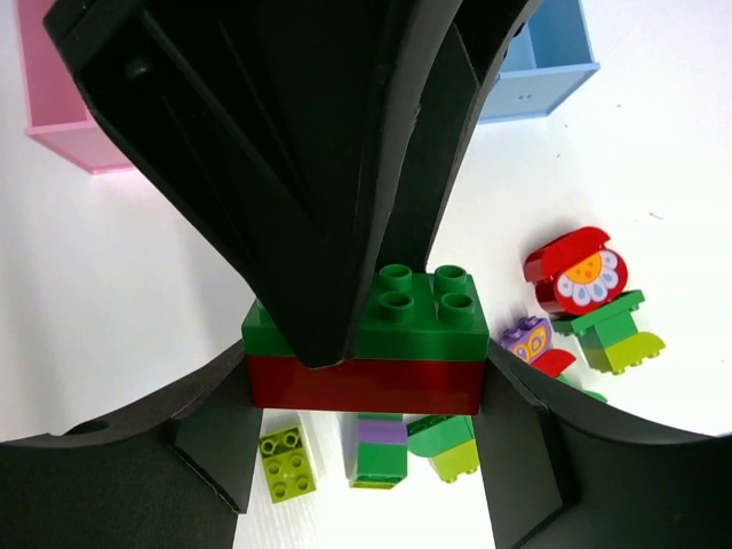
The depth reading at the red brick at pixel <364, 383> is 12.2 centimetres.
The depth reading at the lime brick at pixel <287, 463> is 31.2 centimetres.
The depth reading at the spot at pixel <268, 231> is 9.4 centimetres.
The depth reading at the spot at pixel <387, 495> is 33.4 centimetres.
